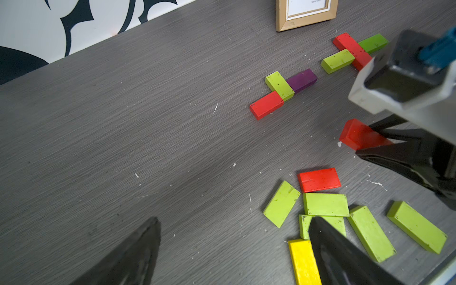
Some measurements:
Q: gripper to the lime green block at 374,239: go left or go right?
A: Right
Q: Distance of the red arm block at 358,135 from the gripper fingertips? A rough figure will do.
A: 20 cm
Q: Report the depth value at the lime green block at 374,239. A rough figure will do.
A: 22 cm
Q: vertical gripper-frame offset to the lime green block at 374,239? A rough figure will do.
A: 13 cm down
